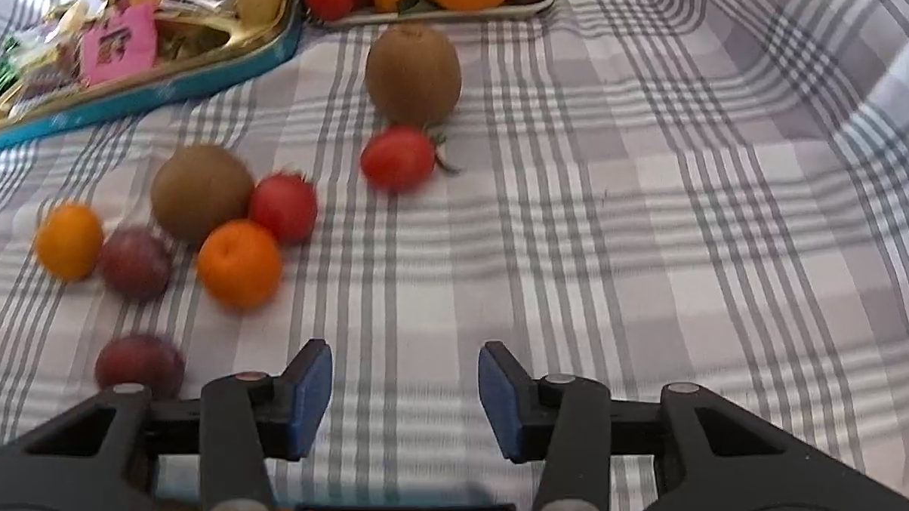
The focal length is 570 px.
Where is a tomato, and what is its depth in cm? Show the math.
Pixel: (398, 158)
Endpoints: (371, 187), (425, 133)
Apparent size = √((425 - 371)² + (187 - 133)²) = 76 px
True size ≈ 3.8 cm
Distance = focal length · true size / apparent size = 570 · 3.8 / 76 = 28.5 cm
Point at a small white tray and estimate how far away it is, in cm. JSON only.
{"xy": [470, 13], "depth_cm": 38.0}
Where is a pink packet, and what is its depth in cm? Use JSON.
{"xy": [118, 43], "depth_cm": 38.1}
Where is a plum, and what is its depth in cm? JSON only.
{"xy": [136, 262], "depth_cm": 25.4}
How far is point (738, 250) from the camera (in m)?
0.24
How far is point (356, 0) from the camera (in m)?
0.39
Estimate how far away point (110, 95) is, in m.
0.37
